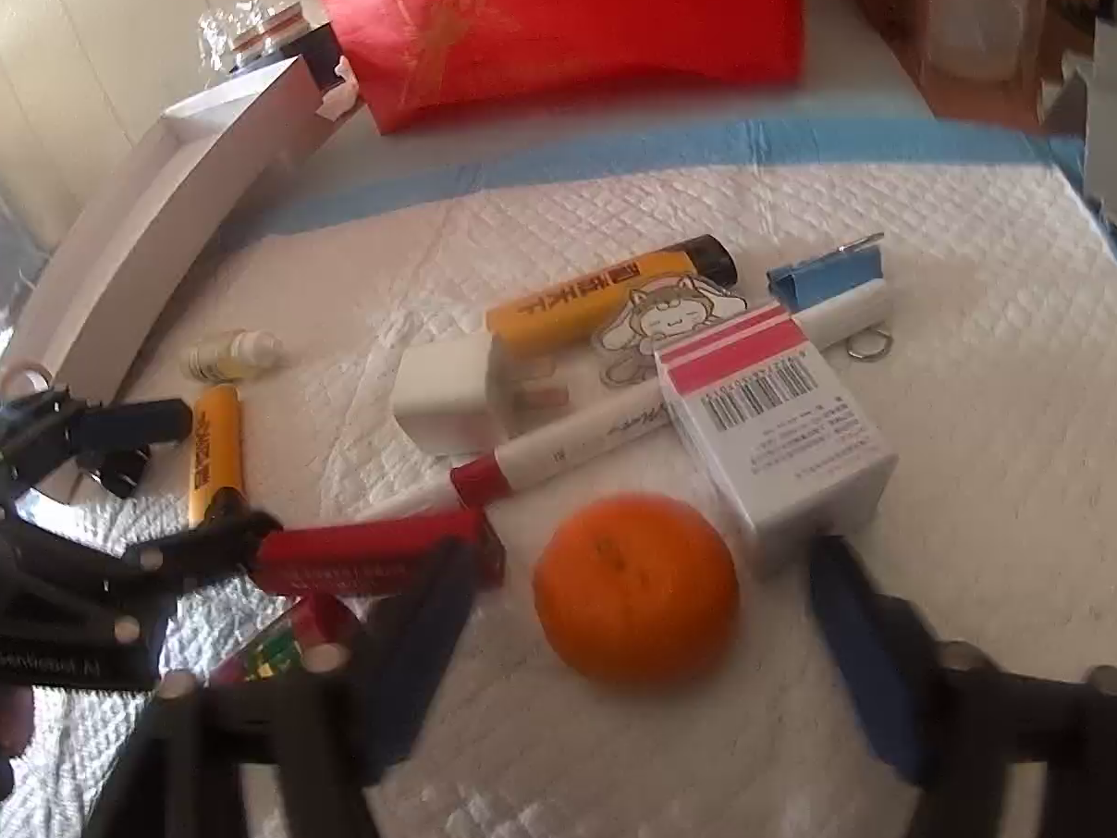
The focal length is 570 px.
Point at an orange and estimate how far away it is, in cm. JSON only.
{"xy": [634, 580], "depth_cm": 9.8}
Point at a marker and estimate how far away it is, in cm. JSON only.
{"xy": [532, 459], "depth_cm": 14.4}
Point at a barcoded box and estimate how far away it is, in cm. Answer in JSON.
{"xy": [788, 447], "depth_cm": 10.6}
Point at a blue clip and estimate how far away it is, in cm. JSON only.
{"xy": [803, 283], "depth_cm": 16.0}
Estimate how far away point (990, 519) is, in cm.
11.8
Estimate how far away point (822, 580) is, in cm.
10.1
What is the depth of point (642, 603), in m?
0.096
